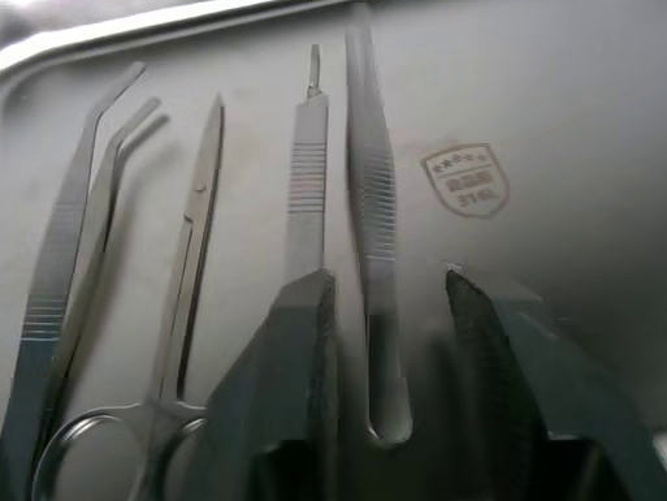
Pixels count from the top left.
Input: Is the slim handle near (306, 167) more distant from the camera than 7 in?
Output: No.
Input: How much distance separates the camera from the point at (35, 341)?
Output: 4 in.
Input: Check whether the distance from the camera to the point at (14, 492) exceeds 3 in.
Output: Yes.
